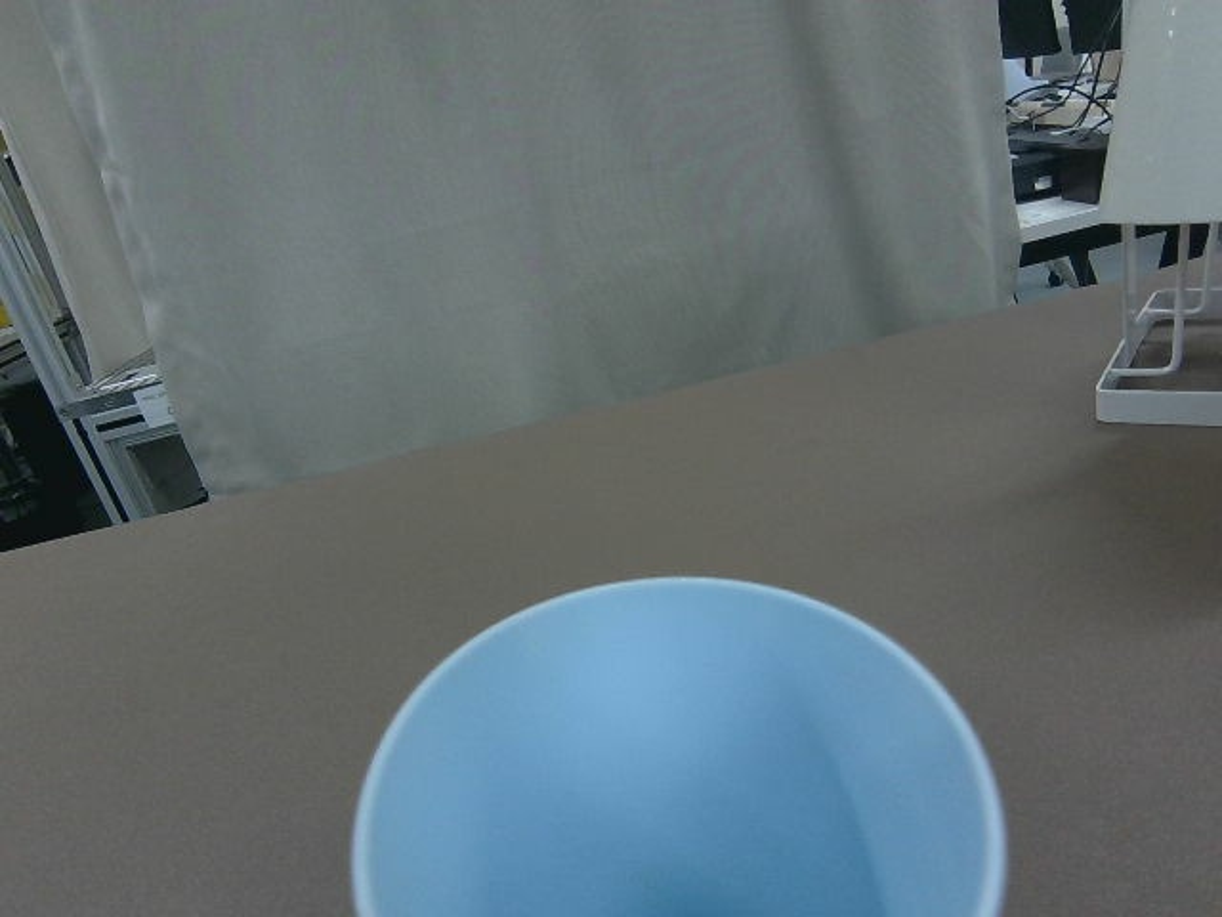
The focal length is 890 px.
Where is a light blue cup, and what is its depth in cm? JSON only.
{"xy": [652, 746], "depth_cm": 15.7}
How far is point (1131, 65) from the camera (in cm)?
31.0
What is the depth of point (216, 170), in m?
1.011
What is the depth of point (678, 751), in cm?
15.7
